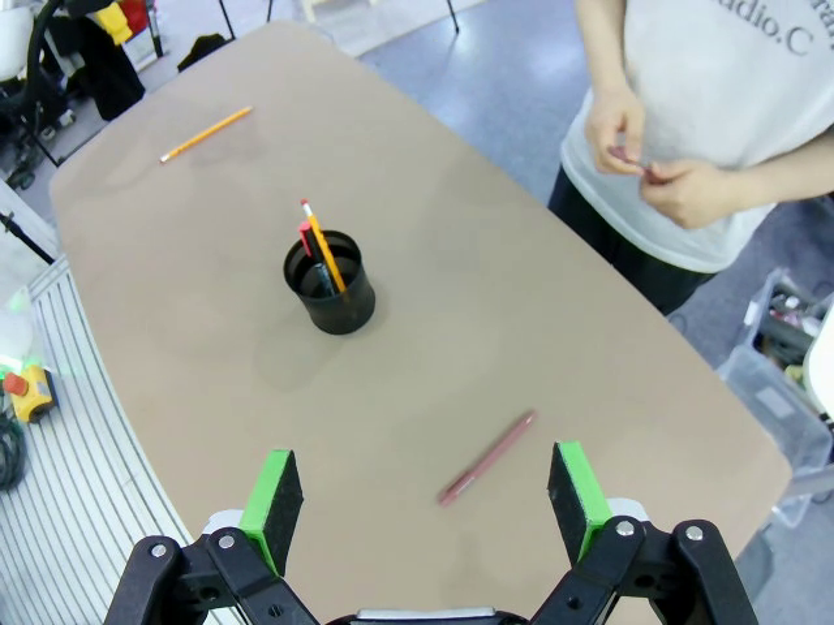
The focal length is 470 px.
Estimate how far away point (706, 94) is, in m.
0.43
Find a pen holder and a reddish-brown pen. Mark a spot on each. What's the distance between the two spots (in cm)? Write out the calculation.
Pen holder: pixel (340, 313), depth ≈ 49.9 cm
Reddish-brown pen: pixel (519, 426), depth ≈ 49.0 cm
Offset across the image ≈ 22.5 cm
Depth offset = 49.9 - 49.0 = 0.9 cm
Total distance = √(offset across the image² + depth offset²) = √(22.5² + 0.9²) = 22.5 cm
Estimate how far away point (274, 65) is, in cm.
75.8
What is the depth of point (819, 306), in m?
1.20
